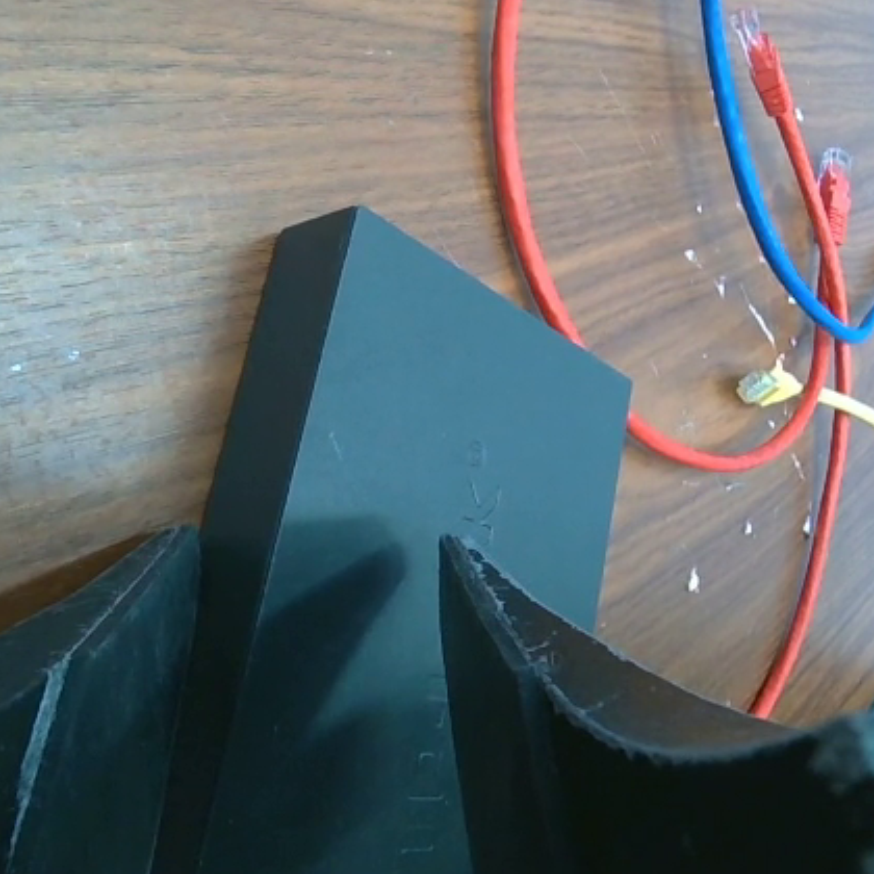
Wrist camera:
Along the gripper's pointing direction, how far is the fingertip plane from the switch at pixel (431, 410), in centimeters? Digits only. 2.6
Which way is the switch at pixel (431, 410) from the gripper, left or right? right
